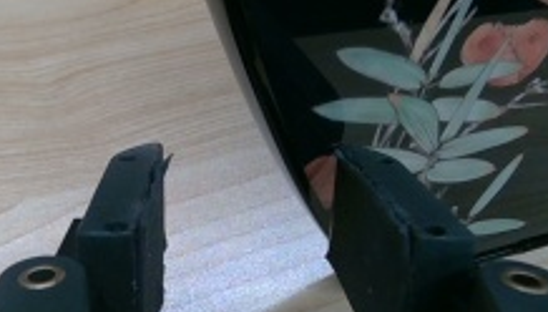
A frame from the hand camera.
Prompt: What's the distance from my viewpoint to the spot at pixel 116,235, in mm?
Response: 72 mm.

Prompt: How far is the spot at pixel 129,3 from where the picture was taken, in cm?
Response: It's roughly 21.4 cm from the lens.

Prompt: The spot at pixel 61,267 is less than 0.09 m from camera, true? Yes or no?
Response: Yes.

